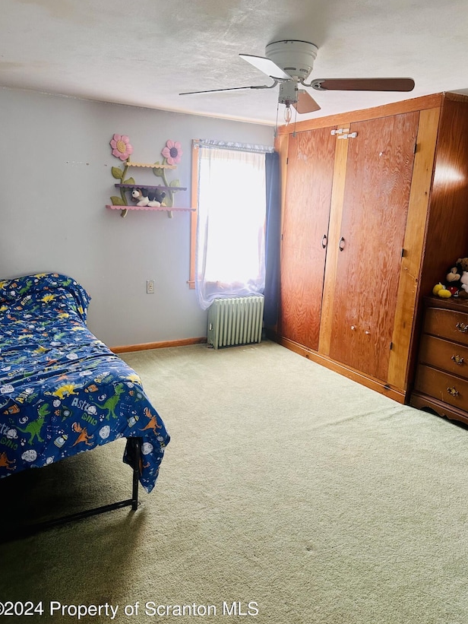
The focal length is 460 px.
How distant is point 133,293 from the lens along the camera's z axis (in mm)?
4282

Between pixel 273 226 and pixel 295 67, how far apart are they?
259 cm

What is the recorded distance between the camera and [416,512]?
224cm

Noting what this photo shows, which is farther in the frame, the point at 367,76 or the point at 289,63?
the point at 367,76

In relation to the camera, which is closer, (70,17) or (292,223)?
(70,17)

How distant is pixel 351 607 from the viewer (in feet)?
5.53

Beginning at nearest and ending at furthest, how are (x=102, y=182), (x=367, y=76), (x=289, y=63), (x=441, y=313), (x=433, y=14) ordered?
(x=433, y=14), (x=289, y=63), (x=367, y=76), (x=441, y=313), (x=102, y=182)

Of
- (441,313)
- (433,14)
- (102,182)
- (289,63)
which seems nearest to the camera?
(433,14)

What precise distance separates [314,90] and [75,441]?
271 cm

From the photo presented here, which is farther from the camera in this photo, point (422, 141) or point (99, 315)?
point (99, 315)

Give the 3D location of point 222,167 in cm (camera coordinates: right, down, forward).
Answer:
(-11, -139, 441)

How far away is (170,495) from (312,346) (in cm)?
244

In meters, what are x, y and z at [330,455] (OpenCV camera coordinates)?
(0.58, 0.85, 2.72)

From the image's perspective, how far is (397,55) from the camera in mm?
2306

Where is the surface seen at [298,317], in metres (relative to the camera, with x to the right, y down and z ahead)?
(0.64, 0.05, 4.57)

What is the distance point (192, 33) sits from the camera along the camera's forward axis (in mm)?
2115

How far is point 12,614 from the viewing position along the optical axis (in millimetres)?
1590

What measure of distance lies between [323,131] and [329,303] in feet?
5.04

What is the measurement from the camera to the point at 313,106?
247 centimetres

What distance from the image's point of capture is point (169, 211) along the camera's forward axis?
4.29m

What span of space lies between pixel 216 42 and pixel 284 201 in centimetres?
251

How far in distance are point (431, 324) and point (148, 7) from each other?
262cm

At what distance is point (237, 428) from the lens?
300 centimetres
